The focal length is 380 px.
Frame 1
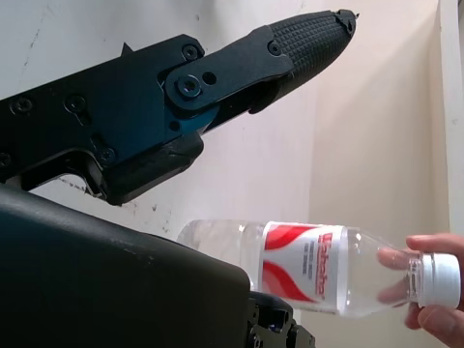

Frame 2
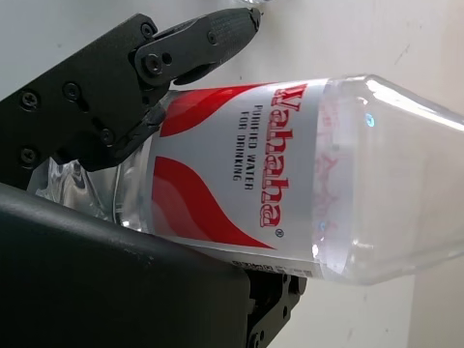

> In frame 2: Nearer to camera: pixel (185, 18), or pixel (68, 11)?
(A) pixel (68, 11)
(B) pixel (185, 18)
(A) pixel (68, 11)
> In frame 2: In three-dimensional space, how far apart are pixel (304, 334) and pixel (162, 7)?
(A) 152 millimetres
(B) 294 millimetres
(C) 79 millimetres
(B) 294 millimetres
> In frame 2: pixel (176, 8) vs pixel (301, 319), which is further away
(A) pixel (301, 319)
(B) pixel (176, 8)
(A) pixel (301, 319)
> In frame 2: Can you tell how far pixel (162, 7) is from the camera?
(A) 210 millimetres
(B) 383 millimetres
(A) 210 millimetres
